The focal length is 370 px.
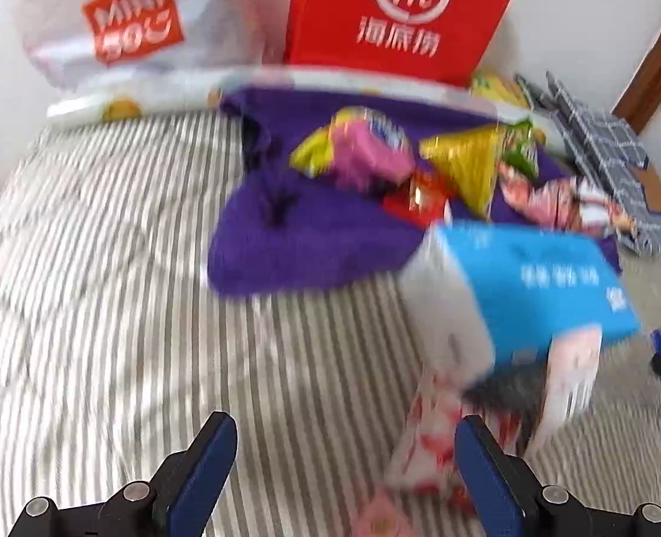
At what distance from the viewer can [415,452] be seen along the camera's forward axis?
161 millimetres

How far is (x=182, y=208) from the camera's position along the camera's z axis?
0.25 m

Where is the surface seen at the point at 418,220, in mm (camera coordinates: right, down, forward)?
(64, -36, 265)

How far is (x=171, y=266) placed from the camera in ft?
0.72

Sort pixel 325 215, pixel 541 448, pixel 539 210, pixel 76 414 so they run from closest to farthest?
pixel 76 414 → pixel 541 448 → pixel 325 215 → pixel 539 210

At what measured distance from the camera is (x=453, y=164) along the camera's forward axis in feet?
0.86

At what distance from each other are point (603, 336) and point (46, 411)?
0.33 metres

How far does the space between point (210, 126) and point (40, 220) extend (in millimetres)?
178

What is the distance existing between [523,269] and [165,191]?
0.827 ft

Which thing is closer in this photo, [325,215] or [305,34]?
[325,215]

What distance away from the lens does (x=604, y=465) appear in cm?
17.7

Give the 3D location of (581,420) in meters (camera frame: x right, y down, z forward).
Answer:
(0.176, 0.100, 0.196)

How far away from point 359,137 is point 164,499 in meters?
0.22

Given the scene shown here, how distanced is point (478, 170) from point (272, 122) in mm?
189

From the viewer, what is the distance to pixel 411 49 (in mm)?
372

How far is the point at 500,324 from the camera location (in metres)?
0.16

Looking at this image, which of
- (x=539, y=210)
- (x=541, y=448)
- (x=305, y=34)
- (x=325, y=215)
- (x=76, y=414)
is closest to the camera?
(x=76, y=414)

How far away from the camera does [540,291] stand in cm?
17.8

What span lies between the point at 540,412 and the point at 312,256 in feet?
0.51

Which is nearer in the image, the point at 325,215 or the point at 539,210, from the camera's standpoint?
the point at 325,215

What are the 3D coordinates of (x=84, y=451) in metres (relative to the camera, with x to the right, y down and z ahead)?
(-0.127, 0.086, 0.139)

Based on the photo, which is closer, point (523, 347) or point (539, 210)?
point (523, 347)

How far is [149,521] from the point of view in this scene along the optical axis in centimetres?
5.8
